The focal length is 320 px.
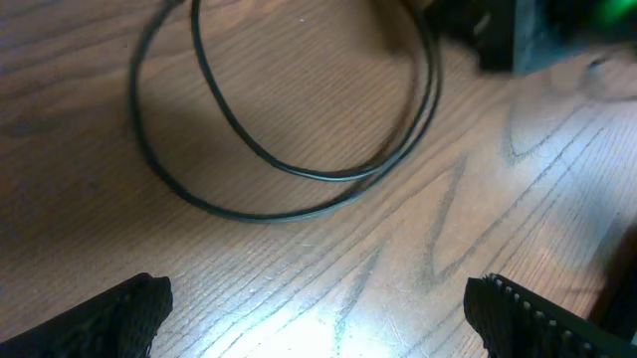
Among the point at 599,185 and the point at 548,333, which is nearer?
the point at 548,333

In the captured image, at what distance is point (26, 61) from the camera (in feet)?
0.564

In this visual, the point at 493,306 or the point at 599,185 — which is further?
the point at 599,185

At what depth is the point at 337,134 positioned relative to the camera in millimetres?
232

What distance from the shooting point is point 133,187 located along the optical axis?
0.181 meters

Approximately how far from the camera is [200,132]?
0.199m

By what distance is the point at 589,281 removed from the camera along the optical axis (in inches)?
11.99

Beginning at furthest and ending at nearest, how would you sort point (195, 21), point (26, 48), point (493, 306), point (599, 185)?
point (599, 185), point (195, 21), point (26, 48), point (493, 306)

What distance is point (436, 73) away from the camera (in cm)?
27.6

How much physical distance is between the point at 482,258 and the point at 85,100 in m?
0.297

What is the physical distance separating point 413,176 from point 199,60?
0.173 meters

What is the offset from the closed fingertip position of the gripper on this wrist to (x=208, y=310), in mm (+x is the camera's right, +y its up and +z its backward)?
(-63, -42, -89)

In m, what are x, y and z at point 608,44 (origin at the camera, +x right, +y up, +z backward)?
(0.138, 0.065, -0.154)

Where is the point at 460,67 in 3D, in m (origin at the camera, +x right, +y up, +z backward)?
(0.125, 0.101, -0.288)

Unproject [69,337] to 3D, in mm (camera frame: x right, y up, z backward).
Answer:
(-48, -30, -62)

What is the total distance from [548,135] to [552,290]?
0.484ft

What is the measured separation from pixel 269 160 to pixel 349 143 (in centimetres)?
6.1

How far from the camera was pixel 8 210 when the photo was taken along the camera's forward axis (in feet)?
0.523

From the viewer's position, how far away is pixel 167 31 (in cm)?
20.1

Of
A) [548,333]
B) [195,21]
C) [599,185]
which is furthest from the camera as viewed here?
[599,185]

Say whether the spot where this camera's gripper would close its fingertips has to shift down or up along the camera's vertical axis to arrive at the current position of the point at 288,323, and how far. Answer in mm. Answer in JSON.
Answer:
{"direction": "down", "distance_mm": 55}

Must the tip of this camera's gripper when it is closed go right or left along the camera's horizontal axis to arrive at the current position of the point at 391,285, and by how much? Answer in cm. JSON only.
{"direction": "right", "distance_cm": 5.1}

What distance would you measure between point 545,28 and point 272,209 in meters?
0.179

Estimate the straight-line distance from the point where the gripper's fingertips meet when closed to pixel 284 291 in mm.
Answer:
115

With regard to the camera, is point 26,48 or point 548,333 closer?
point 548,333

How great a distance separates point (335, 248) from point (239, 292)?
6.8 centimetres

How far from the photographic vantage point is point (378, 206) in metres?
0.235
